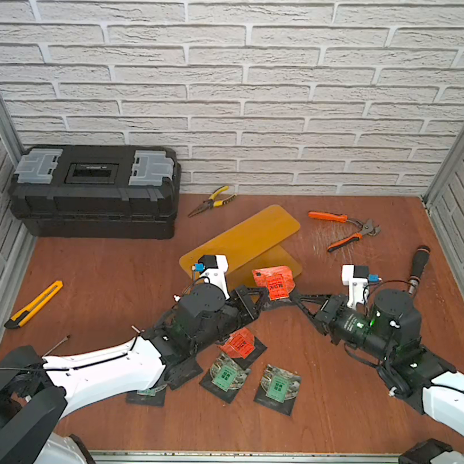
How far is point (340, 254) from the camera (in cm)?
110.5
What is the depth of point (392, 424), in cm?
83.3
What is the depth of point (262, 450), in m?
0.804
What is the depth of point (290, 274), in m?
0.830
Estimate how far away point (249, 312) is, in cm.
70.7
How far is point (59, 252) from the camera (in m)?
1.100
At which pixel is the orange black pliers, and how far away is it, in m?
(367, 228), 1.145 m
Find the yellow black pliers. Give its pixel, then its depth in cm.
(202, 207), 119.8 cm
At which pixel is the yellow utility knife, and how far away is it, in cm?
(34, 303), 98.6 cm
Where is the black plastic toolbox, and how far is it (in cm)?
(131, 192), 100.3 cm
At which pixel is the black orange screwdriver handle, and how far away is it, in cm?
(421, 255), 108.1 cm
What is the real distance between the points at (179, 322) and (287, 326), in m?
0.409
